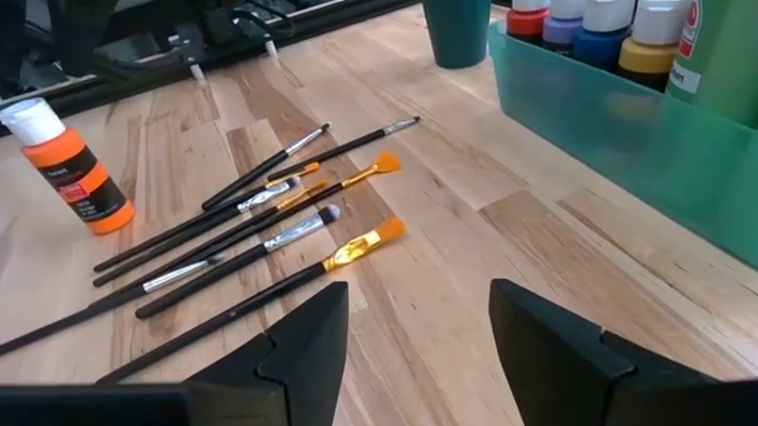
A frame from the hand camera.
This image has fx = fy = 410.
### In the camera's image, would moving the dark cup straight to the left head it toward the bottle located at [56, 150]?
yes

### Sweeping a sheet leftward across the whole view, which ends up covered last: the bottle located at [56, 150] or the dark cup?
the bottle

